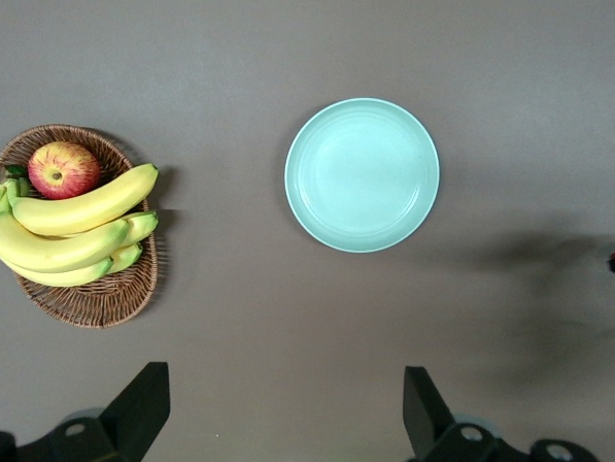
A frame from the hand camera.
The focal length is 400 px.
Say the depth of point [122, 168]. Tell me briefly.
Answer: Looks like 0.518 meters.
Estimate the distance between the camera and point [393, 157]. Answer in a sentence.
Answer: Its depth is about 0.523 meters.
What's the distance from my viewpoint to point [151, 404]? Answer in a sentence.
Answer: Point [151, 404] sits about 0.134 meters away.
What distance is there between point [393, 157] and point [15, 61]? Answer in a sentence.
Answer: They're about 0.501 meters apart.
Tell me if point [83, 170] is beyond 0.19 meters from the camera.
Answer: Yes
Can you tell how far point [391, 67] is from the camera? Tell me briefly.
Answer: 0.503 meters from the camera.
